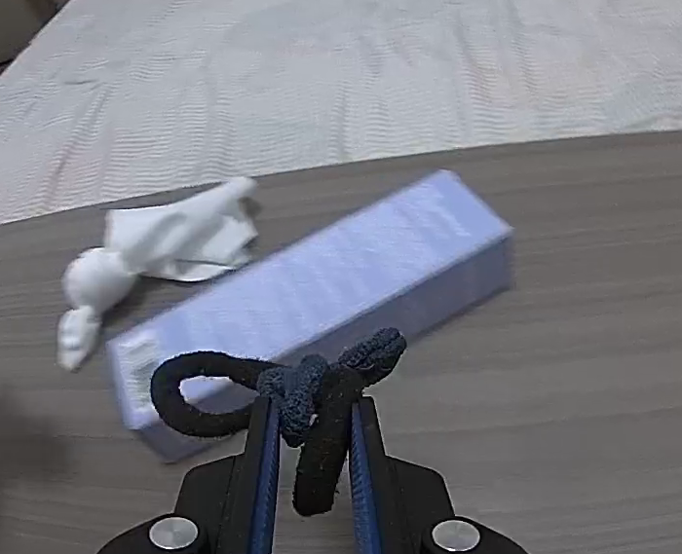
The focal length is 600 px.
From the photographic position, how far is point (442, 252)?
208 millimetres

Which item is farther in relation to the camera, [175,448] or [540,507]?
[175,448]

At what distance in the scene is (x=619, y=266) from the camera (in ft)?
0.73

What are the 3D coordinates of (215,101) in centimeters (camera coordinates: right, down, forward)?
(-12.4, -17.6, 57.2)

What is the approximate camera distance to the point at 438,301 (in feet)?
0.71

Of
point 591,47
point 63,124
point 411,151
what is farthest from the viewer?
point 63,124

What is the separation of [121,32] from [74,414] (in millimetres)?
724

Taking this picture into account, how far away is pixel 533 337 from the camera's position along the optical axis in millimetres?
212

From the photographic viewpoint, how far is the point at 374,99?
50.8 centimetres

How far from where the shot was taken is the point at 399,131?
0.47m

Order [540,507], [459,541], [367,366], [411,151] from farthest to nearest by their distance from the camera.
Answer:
[411,151] > [540,507] > [367,366] > [459,541]

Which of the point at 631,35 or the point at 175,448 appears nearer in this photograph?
the point at 175,448

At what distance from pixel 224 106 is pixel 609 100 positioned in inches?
13.98

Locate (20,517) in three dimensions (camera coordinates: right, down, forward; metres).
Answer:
(-0.131, 0.100, 0.208)

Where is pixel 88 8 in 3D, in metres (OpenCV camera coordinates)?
(-0.453, -0.492, 0.941)

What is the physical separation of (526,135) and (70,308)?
34.1 cm

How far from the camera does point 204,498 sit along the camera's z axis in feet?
0.29

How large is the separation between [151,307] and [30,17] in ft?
4.00

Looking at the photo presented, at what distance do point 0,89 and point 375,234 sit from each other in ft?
2.73

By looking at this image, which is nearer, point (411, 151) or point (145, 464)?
point (145, 464)

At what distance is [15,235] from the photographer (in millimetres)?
341

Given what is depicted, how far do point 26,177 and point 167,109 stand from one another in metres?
0.17

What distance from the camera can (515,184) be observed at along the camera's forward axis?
26.6cm
